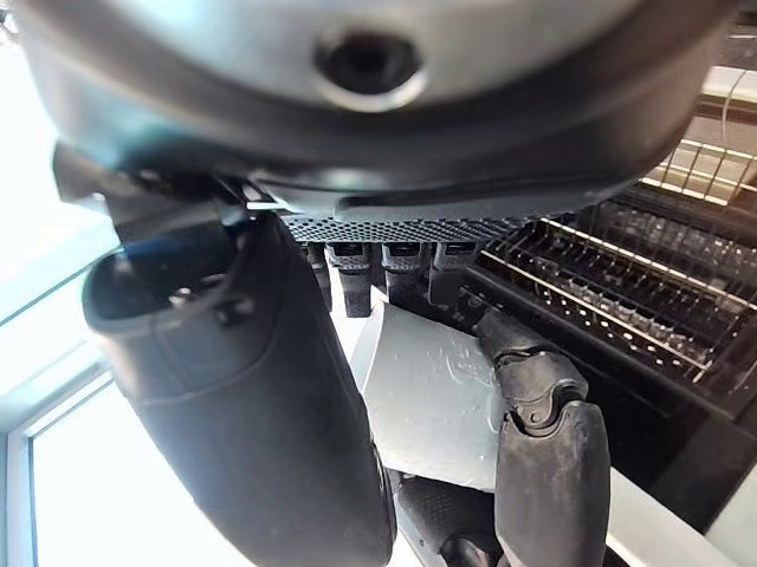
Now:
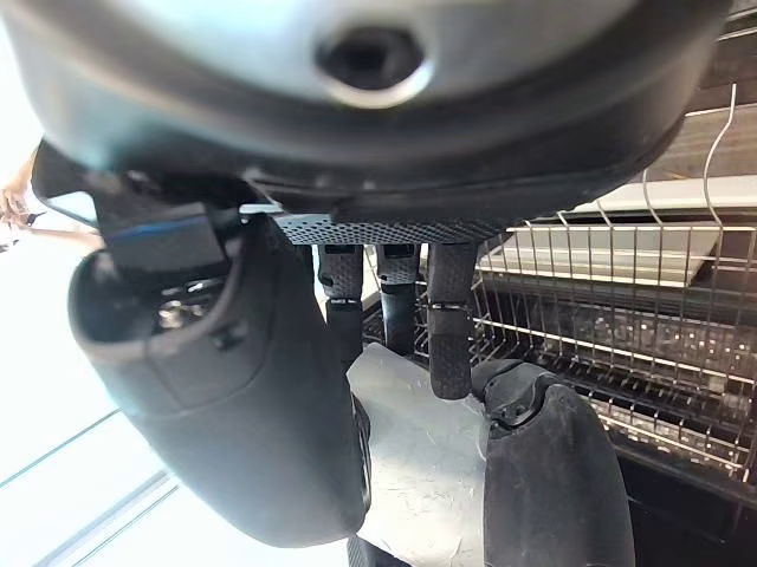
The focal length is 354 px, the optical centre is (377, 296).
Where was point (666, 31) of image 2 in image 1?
on the gripper
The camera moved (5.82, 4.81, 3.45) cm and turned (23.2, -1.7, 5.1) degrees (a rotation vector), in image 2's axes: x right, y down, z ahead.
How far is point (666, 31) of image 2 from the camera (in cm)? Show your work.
Match in image 1: it moves with the camera, so can't triangulate
Depth by eye ≈ 4.1 cm
